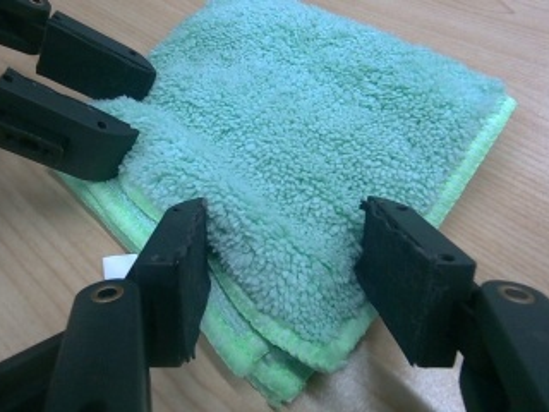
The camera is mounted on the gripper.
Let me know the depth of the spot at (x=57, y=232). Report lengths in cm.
Maybe 12.8 centimeters.

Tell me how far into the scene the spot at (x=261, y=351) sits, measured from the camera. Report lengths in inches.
The depth is 3.7 inches.

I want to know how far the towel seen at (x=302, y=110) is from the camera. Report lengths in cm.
Roughly 11.5 centimeters.

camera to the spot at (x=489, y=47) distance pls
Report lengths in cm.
Estimated at 16.8 centimeters.

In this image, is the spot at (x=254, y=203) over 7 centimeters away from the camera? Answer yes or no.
Yes

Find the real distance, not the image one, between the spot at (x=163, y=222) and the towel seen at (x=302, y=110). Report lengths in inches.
Around 2.2 inches, point to point.

